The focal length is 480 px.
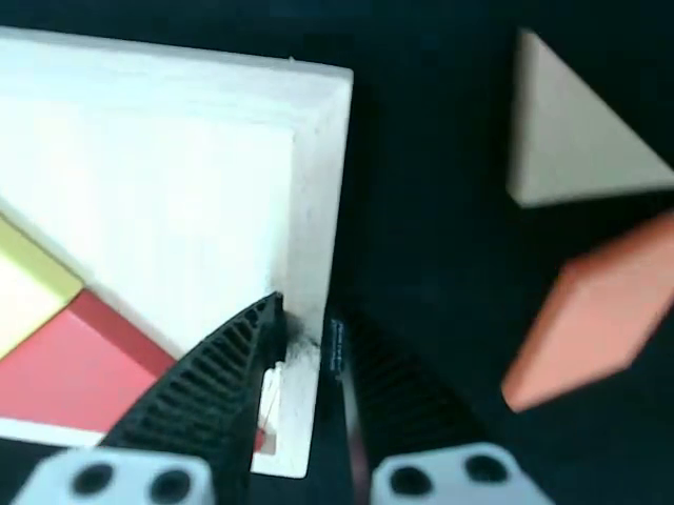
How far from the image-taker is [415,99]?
0.104 m

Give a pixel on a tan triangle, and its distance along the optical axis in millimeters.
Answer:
[573,127], 99 millimeters

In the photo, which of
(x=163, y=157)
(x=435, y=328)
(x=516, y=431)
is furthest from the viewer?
(x=516, y=431)

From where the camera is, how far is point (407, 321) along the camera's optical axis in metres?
0.140

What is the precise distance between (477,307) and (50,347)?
0.416 ft

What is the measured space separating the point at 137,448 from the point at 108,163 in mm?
68

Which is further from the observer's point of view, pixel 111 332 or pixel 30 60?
pixel 111 332

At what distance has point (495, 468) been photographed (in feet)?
0.258

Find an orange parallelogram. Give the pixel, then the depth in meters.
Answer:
(600, 317), 0.125 meters

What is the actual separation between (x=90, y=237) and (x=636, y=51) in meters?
0.137

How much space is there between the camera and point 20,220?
0.424 ft

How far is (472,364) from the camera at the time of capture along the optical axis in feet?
0.489

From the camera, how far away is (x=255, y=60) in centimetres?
9.8

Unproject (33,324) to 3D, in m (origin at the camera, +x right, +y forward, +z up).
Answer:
(-0.085, 0.138, -0.023)

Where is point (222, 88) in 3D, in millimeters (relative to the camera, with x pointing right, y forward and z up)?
(-22, 98, 32)

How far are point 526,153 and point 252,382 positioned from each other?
0.249 feet

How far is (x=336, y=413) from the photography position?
16.3cm

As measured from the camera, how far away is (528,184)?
0.107m

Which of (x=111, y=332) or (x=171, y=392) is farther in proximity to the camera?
(x=111, y=332)
